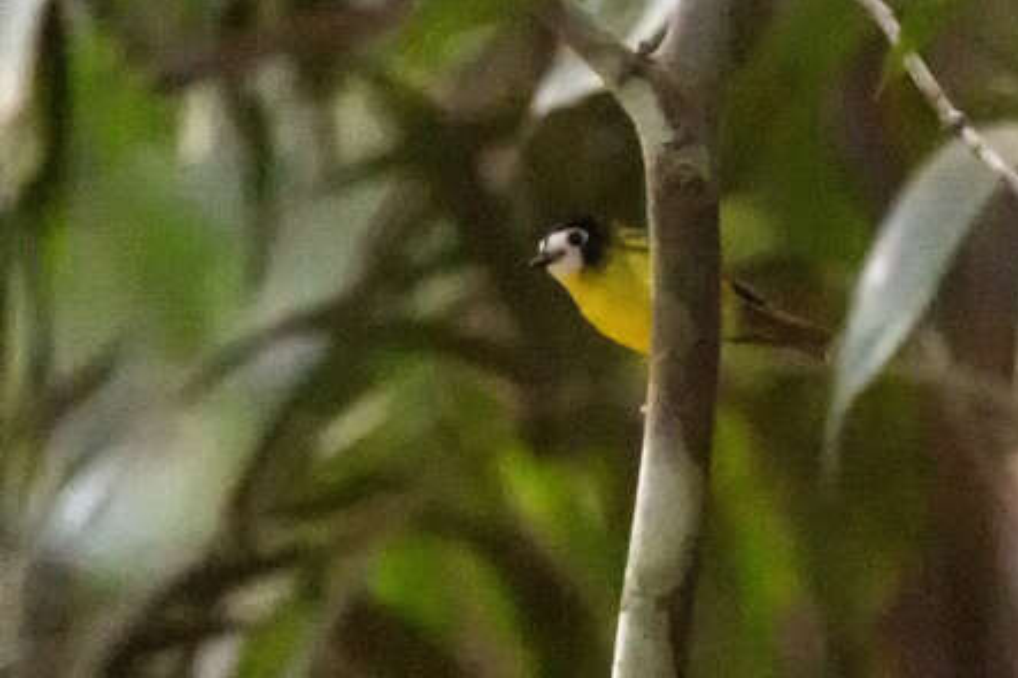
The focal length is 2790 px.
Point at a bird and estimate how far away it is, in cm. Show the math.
Location: (628, 290)
Edge pixels: (538, 251), (826, 348)
Apparent span = sqrt((826 - 538)^2 + (348 - 251)^2) = 304 px
Real span: about 10.7 cm
Depth = focal length * real span / apparent span = 2790 * 10.7 / 304 = 98.2 cm
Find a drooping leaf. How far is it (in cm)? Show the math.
Location: (922, 253)
Edge pixels: (828, 449), (1009, 125)
Apparent span = sqrt((1009 - 828)^2 + (449 - 125)^2) = 371 px
Real span: about 12.0 cm
Depth = focal length * real span / apparent span = 2790 * 12.0 / 371 = 90.2 cm
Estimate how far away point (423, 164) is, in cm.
117.7
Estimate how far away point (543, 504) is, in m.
1.18
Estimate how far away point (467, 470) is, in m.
1.18
